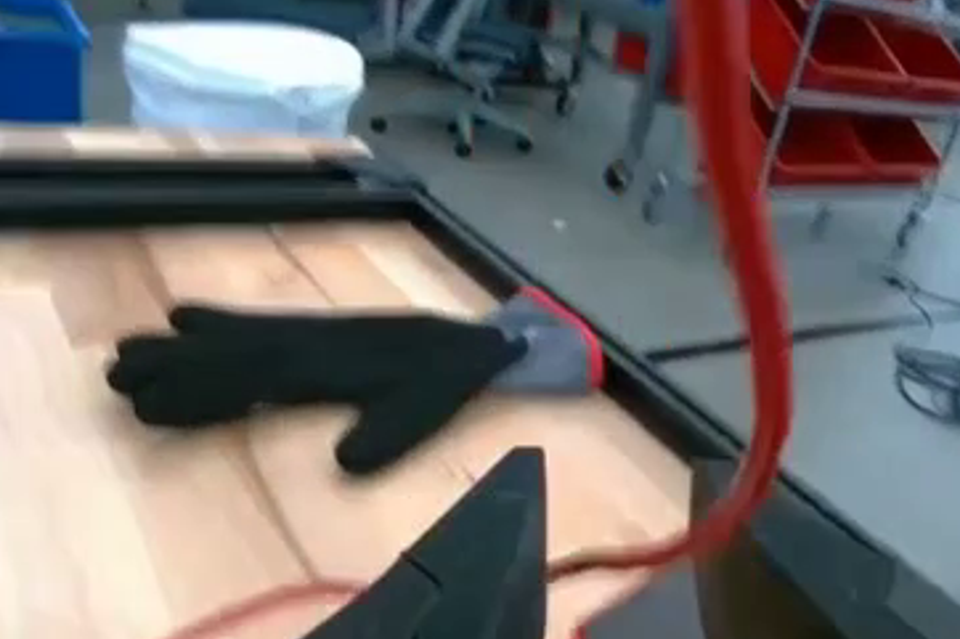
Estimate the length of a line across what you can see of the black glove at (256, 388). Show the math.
True span ~ 14.7 cm
Edges: (109, 382), (470, 398)
Apparent span = sqrt((470 - 109)**2 + (398 - 382)**2) = 361 px
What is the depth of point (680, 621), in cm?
22.8
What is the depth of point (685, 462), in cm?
39.8
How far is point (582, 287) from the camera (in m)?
2.51
